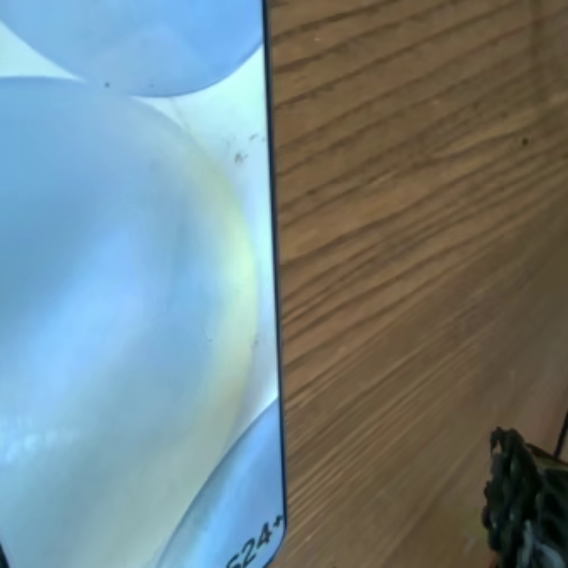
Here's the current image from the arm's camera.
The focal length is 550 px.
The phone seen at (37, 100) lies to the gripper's left.
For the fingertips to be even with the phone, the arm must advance 0.9 cm.
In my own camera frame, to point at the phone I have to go up.
